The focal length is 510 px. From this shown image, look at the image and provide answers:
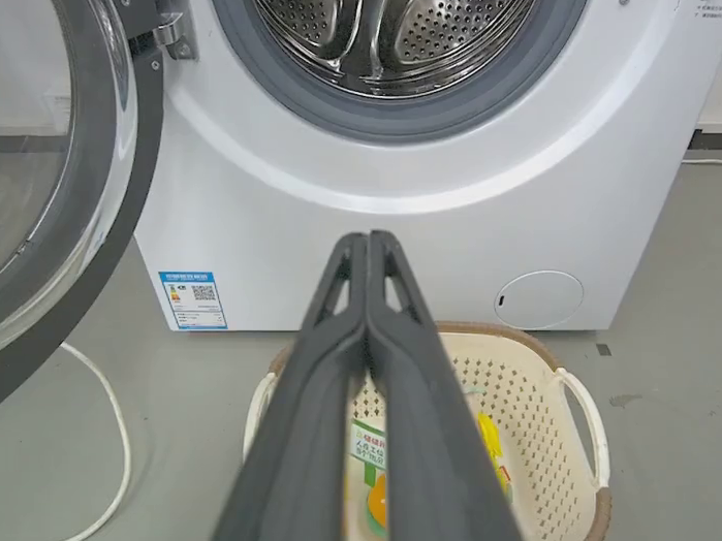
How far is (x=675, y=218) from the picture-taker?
92.5cm

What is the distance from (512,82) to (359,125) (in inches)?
6.28

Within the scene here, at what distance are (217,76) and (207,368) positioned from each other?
1.311ft

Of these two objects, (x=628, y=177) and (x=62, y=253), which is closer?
(x=62, y=253)

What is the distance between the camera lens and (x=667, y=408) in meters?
0.647

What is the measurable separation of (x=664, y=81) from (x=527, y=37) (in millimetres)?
136

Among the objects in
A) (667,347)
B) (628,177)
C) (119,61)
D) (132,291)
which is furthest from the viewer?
(132,291)

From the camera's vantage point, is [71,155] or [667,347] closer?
[71,155]

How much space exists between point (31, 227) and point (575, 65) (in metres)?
0.487

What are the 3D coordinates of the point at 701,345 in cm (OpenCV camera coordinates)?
(49.0, 11.0, 71.7)

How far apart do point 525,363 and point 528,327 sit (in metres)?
0.164

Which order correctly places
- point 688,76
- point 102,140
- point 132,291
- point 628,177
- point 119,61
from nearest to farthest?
point 119,61 < point 102,140 < point 688,76 < point 628,177 < point 132,291

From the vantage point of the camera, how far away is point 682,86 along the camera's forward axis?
450 mm

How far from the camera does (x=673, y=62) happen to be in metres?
0.435

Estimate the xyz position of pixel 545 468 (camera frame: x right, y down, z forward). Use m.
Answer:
(0.185, 0.198, 0.520)

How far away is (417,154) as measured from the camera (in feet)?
1.754

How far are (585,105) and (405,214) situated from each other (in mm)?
219

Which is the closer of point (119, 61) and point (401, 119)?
point (119, 61)

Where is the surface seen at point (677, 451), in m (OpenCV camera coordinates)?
(0.376, 0.217, 0.605)

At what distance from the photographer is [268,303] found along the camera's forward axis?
0.675 metres

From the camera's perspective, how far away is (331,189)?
0.567 m

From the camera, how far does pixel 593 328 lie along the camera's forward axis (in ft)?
2.302

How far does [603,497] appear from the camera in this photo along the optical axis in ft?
1.343
